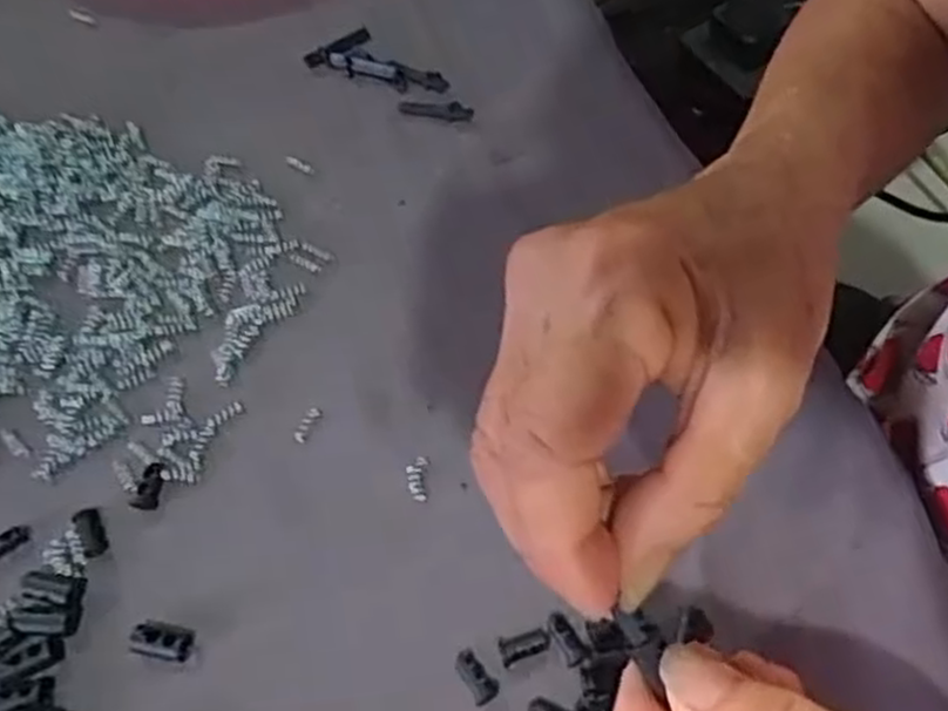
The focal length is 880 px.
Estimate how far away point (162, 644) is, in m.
0.287
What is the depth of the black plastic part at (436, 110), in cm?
40.7
